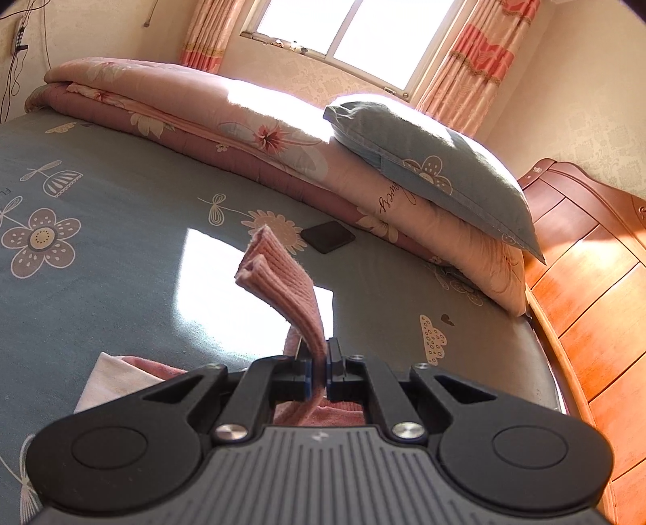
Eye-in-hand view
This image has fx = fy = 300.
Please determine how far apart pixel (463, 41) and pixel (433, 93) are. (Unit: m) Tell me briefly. They're about 0.50 m apart.
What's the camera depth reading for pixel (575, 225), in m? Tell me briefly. Depth: 0.84 m.
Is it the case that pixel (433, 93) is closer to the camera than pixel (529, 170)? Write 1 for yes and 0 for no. 0
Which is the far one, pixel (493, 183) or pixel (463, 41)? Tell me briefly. Pixel (463, 41) is farther.
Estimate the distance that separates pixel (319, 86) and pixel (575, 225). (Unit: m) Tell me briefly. Straight line: 1.92 m.
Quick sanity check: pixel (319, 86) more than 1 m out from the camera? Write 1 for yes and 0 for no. 1
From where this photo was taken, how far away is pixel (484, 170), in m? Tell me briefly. Maybe 0.69 m.
